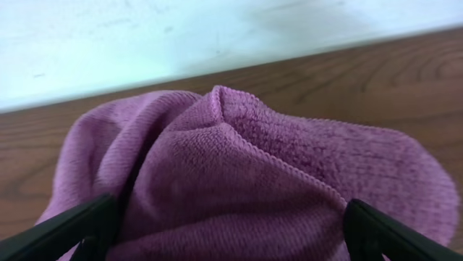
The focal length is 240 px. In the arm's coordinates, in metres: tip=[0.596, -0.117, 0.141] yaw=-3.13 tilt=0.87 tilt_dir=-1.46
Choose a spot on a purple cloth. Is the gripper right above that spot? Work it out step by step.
Purple cloth: pixel (253, 171)
Where the gripper would land: (229, 216)
Gap right in the picture ≈ 0.010 m
Gap up in the picture ≈ 0.017 m
Picture right, in the arm's axes = (cos(yaw), sin(yaw)) = (cos(-3.13), sin(-3.13)) = (-1.000, -0.012)
Picture up, in the arm's axes = (-sin(yaw), cos(yaw)) = (0.012, -1.000)
Move = gap right · picture right + gap up · picture up = 0.010 · (-1.000, -0.012) + 0.017 · (0.012, -1.000) = (-0.010, -0.017) m
Target = tip + move = (0.596, -0.117) + (-0.010, -0.017) = (0.586, -0.134) m
Distance to move = √((-0.010)² + (-0.017)²) = 0.01972 m
Lined up (within 0.02 m)? 0.01972 < 0.02, so yes
